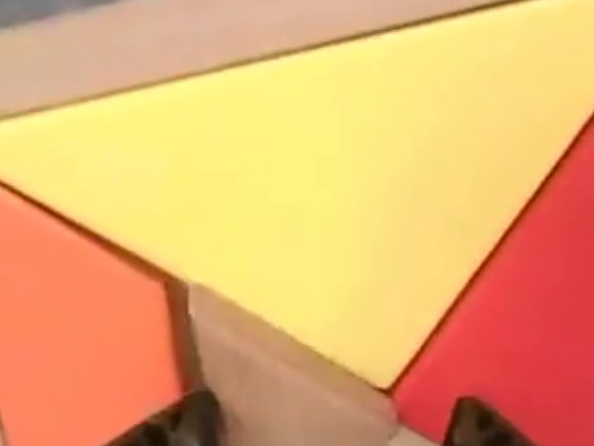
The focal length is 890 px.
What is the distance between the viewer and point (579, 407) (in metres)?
0.141

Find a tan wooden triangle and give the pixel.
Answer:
[283,411]

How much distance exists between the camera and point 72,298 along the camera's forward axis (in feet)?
0.392

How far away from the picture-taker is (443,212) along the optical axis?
127 millimetres

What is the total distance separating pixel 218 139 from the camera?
117mm

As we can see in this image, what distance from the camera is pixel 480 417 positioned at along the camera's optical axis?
0.119m

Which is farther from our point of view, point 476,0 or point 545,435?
point 545,435

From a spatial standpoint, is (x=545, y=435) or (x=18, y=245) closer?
(x=18, y=245)

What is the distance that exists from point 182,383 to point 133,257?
0.020 meters

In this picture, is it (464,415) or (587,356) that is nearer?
(464,415)

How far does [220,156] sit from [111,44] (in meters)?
0.020

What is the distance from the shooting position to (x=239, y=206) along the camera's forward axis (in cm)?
12.0

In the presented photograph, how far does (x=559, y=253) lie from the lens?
132 mm

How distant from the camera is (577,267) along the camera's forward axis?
5.23 inches

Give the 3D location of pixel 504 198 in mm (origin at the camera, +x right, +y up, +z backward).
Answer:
(29, 3, -128)

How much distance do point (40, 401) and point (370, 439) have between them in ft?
0.155

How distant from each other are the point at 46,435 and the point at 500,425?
6.3cm

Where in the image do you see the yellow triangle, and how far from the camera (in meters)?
[338,186], 0.122 meters

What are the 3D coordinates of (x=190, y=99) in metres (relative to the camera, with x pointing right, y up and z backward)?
(-0.014, 0.016, -0.115)

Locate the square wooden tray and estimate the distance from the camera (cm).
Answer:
(279,6), 11.4 cm
